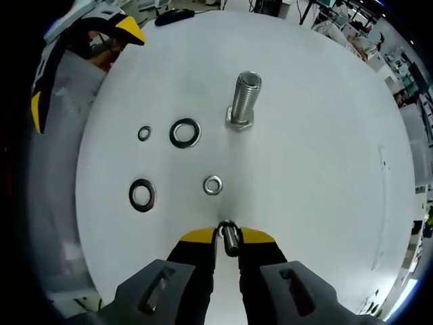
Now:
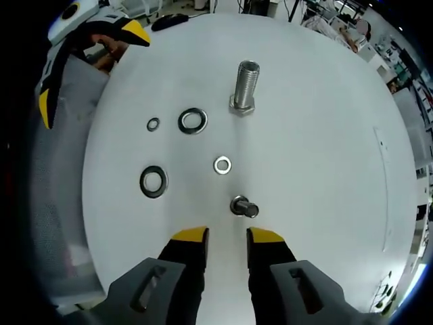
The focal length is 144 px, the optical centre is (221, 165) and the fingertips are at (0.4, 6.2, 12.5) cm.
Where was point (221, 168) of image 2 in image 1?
[211, 188]
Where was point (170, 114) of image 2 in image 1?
[162, 123]
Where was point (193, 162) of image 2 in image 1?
[183, 179]
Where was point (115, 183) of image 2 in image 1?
[106, 192]
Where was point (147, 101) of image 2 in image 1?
[140, 107]
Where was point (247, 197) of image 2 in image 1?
[236, 220]
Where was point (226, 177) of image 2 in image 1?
[216, 198]
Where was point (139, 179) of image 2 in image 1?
[129, 191]
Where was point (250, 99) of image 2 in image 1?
[249, 113]
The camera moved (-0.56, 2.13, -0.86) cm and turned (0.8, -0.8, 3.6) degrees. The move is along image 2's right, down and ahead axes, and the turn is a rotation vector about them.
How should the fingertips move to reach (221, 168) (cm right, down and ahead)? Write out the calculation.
Same point in image 1: (211, 188)
Lens distortion: small
Without the rotation = (211, 188) rotated by (-0.8, 0.8, -3.6) degrees = (215, 191)
Disparity in y = 191 - 168 = 23 px
Pixels from centre = 191 - 165 = 26 px
Depth = (focal length * move down - pixels from centre * move ahead) / disparity = (144 * 2.13 - 26 * (-0.86)) / 23 = (306.72 - (-22.36)) / 23 = 329.08 / 23 = 14.3 cm
Right of the camera = (x - centre x) * depth / focal length = (221 - 221) * 14.3 / 144 = 0.0 cm
Down from the camera = (y - centre y) * depth / focal length = (168 - 165) * 14.3 / 144 = 0.3 cm
Offset = (right, down, depth) - fingertips = (0.0, 0.3, 14.3) - (0.4, 6.2, 12.5) = (-0.4, -5.9, 1.8) cm
Between the fingers? no
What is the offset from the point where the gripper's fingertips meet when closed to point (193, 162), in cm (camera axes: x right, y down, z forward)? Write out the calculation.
Same point in image 1: (183, 179)
Lens distortion: small
Without the rotation = (183, 179) rotated by (-0.8, 0.8, -3.6) degrees = (186, 183)
Disparity in y = 183 - 162 = 21 px
Pixels from centre = 183 - 165 = 18 px
Depth = (focal length * move down - pixels from centre * move ahead) / disparity = (144 * 2.13 - 18 * (-0.86)) / 21 = (306.72 - (-15.48)) / 21 = 322.2 / 21 = 15.3 cm
Right of the camera = (x - centre x) * depth / focal length = (193 - 221) * 15.3 / 144 = -3.0 cm
Down from the camera = (y - centre y) * depth / focal length = (162 - 165) * 15.3 / 144 = -0.3 cm
Offset = (right, down, depth) - fingertips = (-3.0, -0.3, 15.3) - (0.4, 6.2, 12.5) = (-3.4, -6.5, 2.8) cm
Between the fingers? no
